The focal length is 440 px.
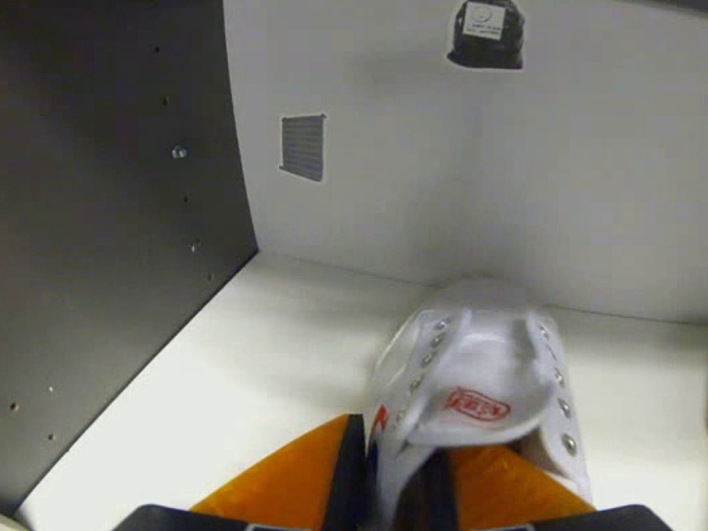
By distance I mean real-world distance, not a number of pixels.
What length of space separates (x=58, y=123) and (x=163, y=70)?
0.218ft

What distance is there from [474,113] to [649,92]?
3.27 inches

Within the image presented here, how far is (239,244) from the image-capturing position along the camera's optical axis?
0.286 meters

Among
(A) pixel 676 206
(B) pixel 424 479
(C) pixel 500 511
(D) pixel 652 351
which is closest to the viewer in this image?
(C) pixel 500 511

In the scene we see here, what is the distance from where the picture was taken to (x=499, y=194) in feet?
0.671

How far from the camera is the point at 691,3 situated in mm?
102

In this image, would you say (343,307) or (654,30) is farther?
(343,307)

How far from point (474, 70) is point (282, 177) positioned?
133mm

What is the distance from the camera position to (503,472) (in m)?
0.100

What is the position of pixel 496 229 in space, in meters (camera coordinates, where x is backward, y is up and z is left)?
(-0.220, 0.021, -0.076)

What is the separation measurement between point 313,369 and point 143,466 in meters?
0.112

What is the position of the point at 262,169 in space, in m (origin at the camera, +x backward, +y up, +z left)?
(-0.253, 0.065, 0.057)

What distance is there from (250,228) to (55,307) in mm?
156

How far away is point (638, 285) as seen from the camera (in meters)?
0.208

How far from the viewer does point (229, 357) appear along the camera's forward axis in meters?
0.237

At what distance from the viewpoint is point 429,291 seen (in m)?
0.268

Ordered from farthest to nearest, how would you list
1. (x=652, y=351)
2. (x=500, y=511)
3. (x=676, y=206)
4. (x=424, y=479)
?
(x=652, y=351) > (x=676, y=206) > (x=424, y=479) > (x=500, y=511)

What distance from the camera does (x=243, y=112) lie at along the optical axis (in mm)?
230

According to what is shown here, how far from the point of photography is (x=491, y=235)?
223mm

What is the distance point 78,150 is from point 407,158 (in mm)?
157

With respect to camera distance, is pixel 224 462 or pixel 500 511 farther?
pixel 224 462

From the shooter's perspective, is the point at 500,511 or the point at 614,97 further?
the point at 614,97

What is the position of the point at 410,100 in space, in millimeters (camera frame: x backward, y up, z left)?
(-188, 88, -26)
